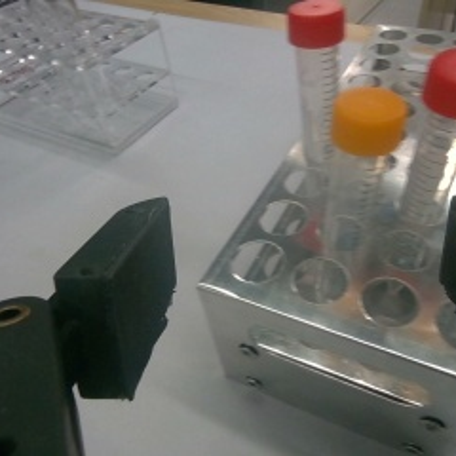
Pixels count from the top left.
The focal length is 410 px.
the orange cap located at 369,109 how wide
1.9 centimetres
